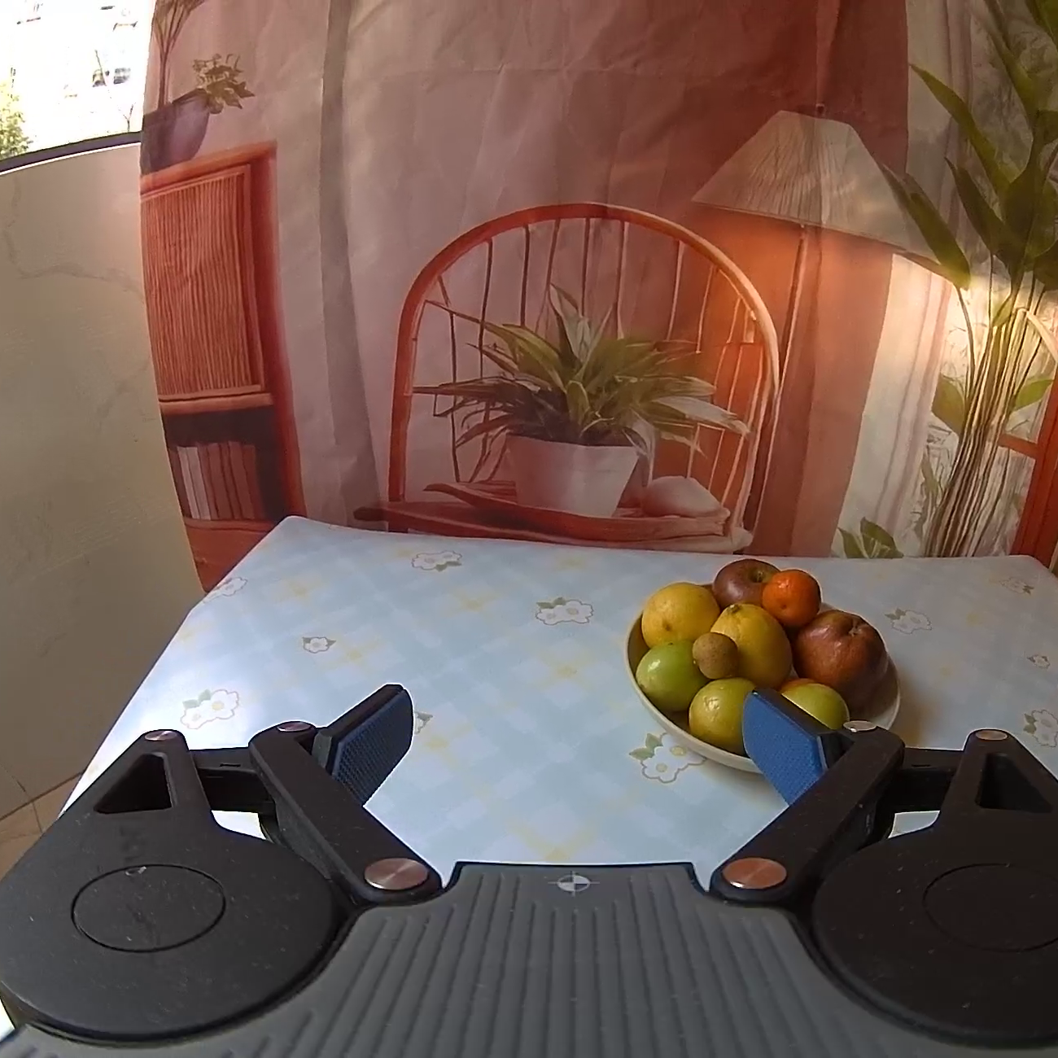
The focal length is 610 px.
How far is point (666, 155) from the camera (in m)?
0.47
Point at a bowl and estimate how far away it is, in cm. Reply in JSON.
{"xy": [882, 710], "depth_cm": 33.4}
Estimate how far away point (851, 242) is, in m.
0.51
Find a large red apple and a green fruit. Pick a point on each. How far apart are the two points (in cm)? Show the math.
Large red apple: pixel (837, 648), depth ≈ 34.4 cm
Green fruit: pixel (670, 677), depth ≈ 34.0 cm
Offset in the image plane ≈ 10.6 cm
Depth offset = 34.4 - 34.0 = 0.4 cm
Straight-line distance = √(offset in the image plane² + depth offset²) = √(10.6² + 0.4²) = 10.6 cm
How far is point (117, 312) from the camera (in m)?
0.69
